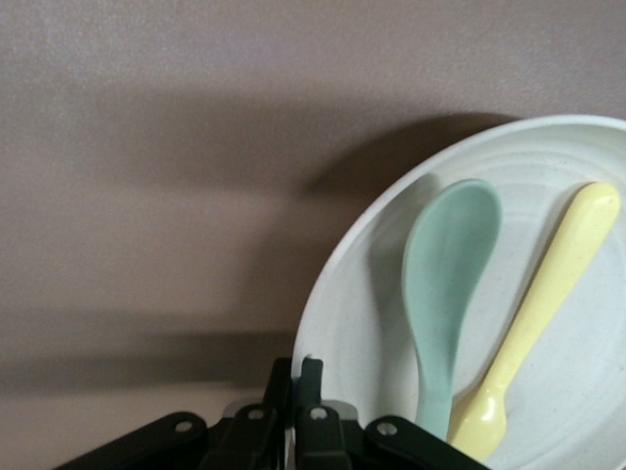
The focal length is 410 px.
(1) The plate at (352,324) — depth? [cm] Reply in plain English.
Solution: About 16.6 cm.
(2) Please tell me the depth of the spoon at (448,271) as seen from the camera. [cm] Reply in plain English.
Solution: It's roughly 15.5 cm from the lens.
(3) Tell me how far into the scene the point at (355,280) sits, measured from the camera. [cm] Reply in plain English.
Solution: It's 15.9 cm away.
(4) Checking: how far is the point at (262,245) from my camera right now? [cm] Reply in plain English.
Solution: Estimated at 15.4 cm.
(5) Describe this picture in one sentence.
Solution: A black gripper is at the rim of a white plate that holds a pale green spoon and a yellow utensil, on a plain brownish surface with shadows across it.
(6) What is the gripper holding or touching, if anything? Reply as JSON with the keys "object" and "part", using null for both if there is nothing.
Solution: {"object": "white plate", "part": "rim"}
